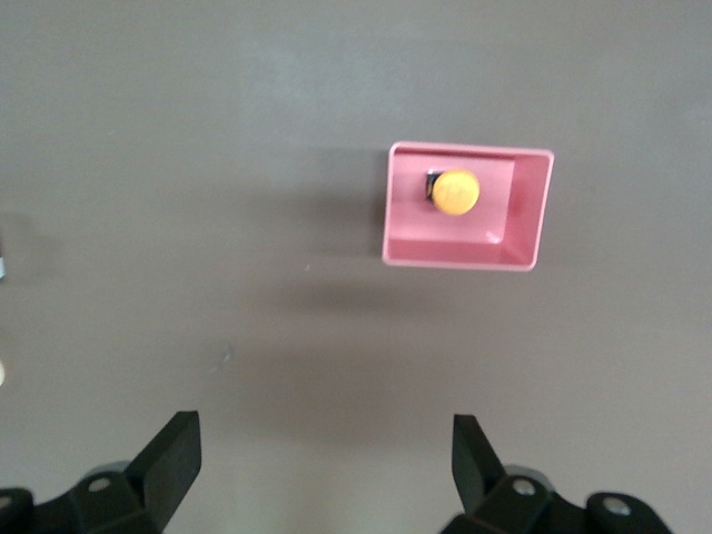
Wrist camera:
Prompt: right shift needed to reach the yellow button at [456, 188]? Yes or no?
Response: yes

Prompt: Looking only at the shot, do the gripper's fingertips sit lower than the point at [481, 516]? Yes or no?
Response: No.

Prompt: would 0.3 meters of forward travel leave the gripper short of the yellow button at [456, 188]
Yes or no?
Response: no

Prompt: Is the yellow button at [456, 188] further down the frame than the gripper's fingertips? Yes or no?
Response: No.

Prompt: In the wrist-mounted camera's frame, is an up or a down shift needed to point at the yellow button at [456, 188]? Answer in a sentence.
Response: For the jaws to point directly at the yellow button at [456, 188], the camera frame direction is up.

